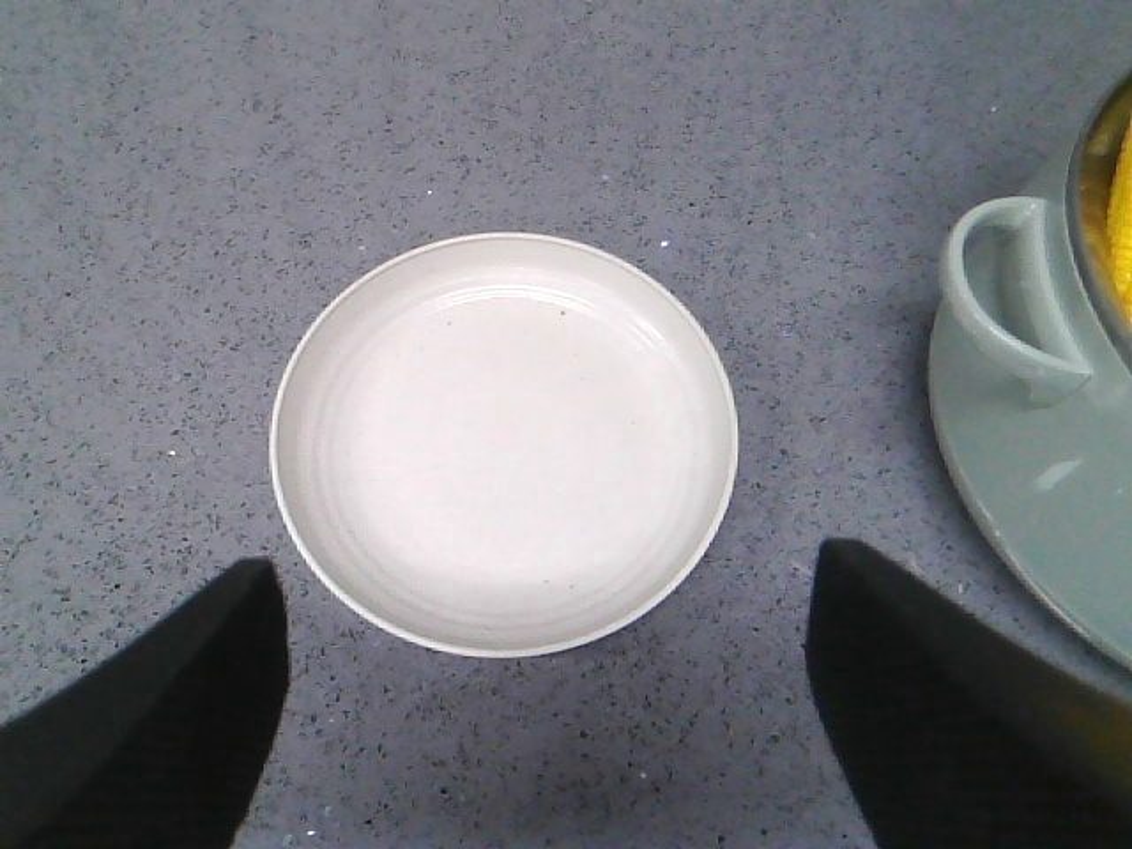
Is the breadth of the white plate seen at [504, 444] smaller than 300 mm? Yes
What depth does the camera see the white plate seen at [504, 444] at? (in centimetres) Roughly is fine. About 38 cm
